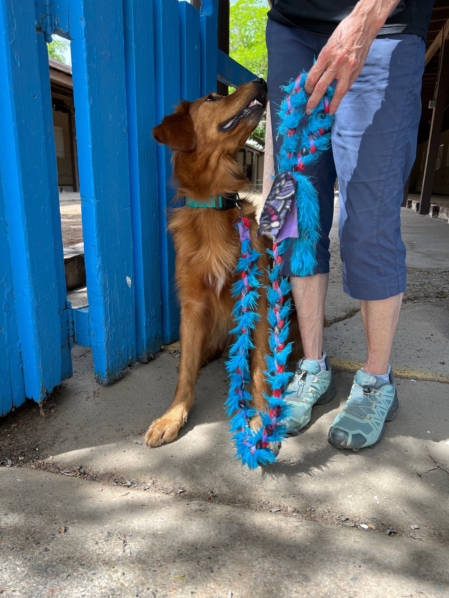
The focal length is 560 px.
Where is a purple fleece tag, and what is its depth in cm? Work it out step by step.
Position in the image: (280, 209)
Edges: (275, 240), (286, 172)
Size in pixels = √((286 - 275)² + (240 - 172)²) = 69 px
Real size ≈ 13.7 cm
Distance from the camera = focal length × real size / size in pixels = 560 × 13.7 / 69 = 111.2 cm
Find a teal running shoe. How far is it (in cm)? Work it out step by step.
Position in the image: (365, 412)
Edges: (342, 448), (391, 369)
Size in pixels = √((391 - 342)² + (448 - 369)²) = 93 px
Real size ≈ 21.1 cm
Distance from the camera = focal length × real size / size in pixels = 560 × 21.1 / 93 = 127.1 cm
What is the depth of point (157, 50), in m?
1.56
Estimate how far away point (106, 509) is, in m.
1.04
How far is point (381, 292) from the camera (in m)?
1.22
